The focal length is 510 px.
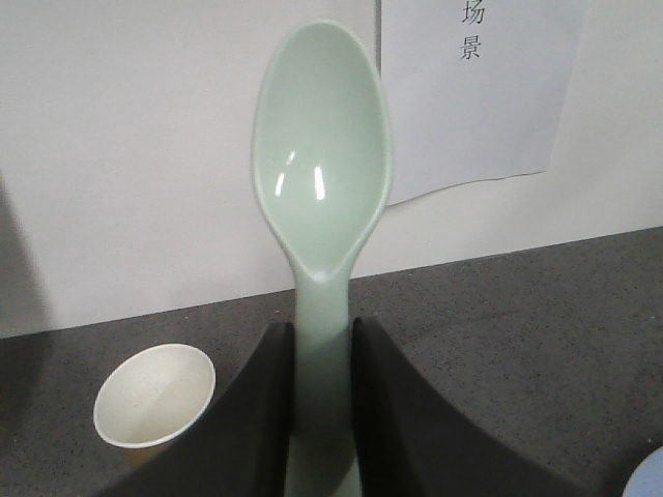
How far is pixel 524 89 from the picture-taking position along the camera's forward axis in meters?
0.527

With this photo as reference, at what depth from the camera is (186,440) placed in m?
0.072

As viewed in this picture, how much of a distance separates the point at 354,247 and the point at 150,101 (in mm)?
432

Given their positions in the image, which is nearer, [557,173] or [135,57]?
[135,57]

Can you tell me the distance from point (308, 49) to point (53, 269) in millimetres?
553

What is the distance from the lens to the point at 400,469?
6.7 cm

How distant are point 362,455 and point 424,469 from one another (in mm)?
42

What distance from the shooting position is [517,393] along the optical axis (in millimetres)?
489

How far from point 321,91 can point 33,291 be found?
0.584 metres

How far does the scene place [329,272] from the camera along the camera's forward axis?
11.5 centimetres

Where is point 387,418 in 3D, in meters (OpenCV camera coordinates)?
(0.011, 0.029, 0.078)

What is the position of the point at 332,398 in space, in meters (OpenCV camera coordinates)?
(0.003, 0.035, 0.106)

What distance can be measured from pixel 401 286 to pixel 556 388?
205mm

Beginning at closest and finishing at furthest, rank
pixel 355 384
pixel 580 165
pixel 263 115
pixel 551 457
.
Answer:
pixel 355 384 < pixel 263 115 < pixel 551 457 < pixel 580 165

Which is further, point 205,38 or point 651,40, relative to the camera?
point 651,40

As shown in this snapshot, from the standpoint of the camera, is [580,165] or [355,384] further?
[580,165]

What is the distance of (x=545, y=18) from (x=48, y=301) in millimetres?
623

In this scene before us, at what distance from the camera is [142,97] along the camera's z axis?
49.3 cm

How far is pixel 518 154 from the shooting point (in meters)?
0.575

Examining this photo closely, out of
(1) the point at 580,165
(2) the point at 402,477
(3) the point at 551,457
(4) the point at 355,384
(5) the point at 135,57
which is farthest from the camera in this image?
(1) the point at 580,165

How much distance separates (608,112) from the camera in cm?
56.5

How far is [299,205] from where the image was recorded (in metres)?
0.125

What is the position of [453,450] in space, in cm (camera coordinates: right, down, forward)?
(1.8, 3.0, 6.8)
